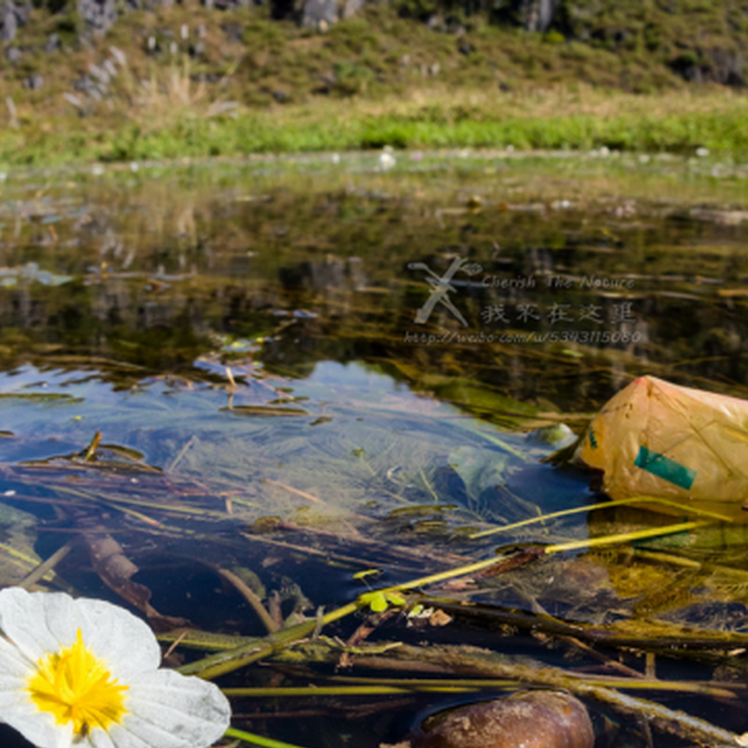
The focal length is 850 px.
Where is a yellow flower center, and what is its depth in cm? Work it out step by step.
Location: (77, 688)
Endpoints: (40, 659), (121, 717)
Span in the image = sqrt((121 - 40)**2 + (717 - 659)**2) = 100 px
Actual span ~ 1.3 cm
Distance from the camera = focal length * actual span / span in the image = 850 * 1.3 / 100 = 11.1 cm
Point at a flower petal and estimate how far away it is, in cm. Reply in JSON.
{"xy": [71, 618], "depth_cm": 11.1}
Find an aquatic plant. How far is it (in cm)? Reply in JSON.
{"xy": [79, 686], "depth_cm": 10.7}
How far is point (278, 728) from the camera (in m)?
0.11
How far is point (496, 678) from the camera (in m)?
0.12
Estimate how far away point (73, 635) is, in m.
0.11
